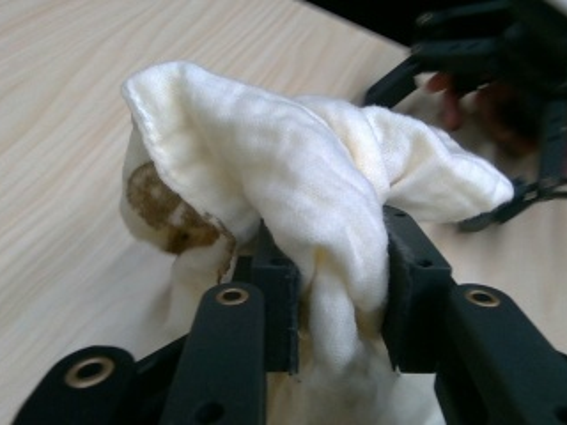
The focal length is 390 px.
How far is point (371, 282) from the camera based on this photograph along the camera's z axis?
0.080 meters

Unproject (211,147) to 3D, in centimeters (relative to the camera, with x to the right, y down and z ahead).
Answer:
(-1.7, -1.5, 9.3)

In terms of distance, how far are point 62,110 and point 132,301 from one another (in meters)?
0.119

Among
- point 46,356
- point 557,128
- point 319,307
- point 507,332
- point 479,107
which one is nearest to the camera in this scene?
point 507,332

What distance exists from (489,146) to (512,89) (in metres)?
0.066

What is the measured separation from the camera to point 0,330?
0.465 ft

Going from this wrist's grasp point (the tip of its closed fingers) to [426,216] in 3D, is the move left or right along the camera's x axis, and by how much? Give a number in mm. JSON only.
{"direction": "right", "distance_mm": 27}

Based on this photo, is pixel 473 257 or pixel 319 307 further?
pixel 473 257

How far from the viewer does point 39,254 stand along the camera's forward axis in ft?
0.528

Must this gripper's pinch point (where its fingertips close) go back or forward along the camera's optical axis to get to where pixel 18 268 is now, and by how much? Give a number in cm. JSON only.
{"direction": "forward", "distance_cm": 4.3}

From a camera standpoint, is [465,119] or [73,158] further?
[465,119]

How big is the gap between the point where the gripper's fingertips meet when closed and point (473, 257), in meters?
0.131

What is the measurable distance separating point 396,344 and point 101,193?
0.155m

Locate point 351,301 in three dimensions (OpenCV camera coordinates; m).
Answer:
(0.015, 0.019, 0.082)

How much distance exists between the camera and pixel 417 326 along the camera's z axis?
77mm

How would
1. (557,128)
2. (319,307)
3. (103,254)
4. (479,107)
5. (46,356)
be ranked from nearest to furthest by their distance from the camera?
(319,307)
(46,356)
(103,254)
(557,128)
(479,107)

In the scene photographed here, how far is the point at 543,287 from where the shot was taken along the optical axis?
0.671ft

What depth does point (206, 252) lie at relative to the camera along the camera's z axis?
116 mm

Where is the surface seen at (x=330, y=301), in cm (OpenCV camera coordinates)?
(1.0, 1.9, 8.0)

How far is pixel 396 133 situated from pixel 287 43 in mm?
226

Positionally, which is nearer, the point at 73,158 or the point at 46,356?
the point at 46,356

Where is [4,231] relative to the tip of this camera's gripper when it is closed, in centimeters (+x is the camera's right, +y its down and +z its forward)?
(-13.0, 0.0, 5.1)

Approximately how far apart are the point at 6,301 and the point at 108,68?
15.0cm

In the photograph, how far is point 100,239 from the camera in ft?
0.557

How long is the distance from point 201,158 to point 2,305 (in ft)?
0.363

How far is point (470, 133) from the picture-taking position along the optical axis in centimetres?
27.5

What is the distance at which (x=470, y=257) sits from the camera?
20.6 cm
